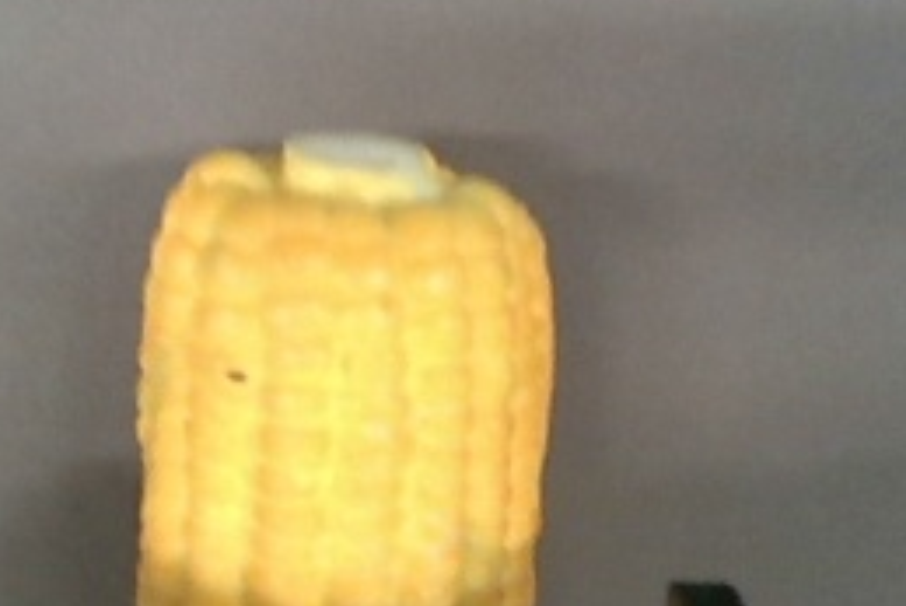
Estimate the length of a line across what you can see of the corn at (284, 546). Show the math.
Real span ≈ 4.7 cm
Edges: (142, 544), (534, 550)
Span in pixels = √((534 - 142)² + (550 - 544)²) = 392 px
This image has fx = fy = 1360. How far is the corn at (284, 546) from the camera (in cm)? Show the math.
Depth = focal length · real span / span in pixels = 1360 · 4.7 / 392 = 16.3 cm
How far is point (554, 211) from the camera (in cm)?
18.9
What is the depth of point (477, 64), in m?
0.19
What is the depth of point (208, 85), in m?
0.19
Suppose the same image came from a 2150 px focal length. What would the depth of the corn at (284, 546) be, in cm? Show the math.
Depth = focal length · real span / span in pixels = 2150 · 4.7 / 392 = 25.8 cm
